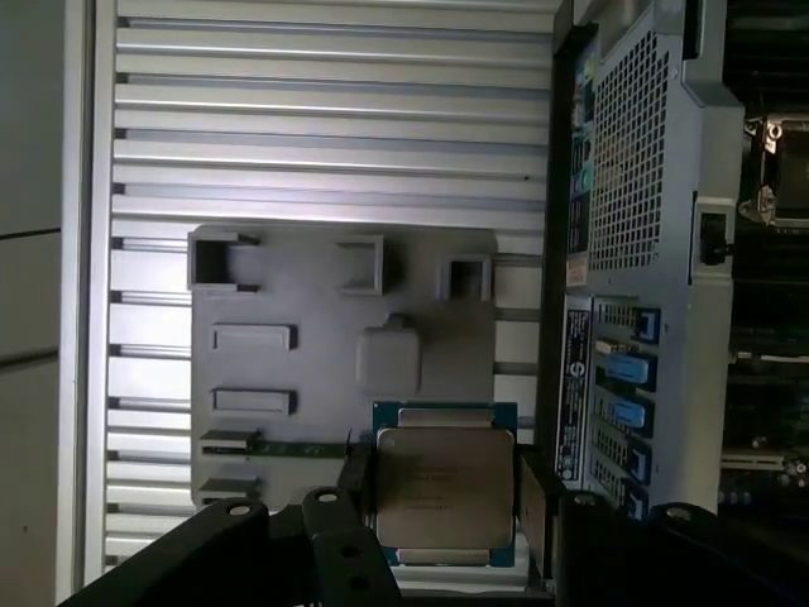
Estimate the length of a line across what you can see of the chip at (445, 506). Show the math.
Physical span ~ 3.8 cm
Opposite edges: (445, 429), (445, 549)
Apparent span = 549 - 429 = 120 px
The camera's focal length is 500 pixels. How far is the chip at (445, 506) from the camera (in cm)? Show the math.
Distance = focal length * physical span / apparent span = 500 * 3.8 / 120 = 15.8 cm
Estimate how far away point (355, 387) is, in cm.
36.1
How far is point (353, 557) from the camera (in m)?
0.090
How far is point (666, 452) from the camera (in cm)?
20.2
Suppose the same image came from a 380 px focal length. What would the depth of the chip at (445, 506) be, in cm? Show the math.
Distance = focal length * physical span / apparent span = 380 * 3.8 / 120 = 12.0 cm
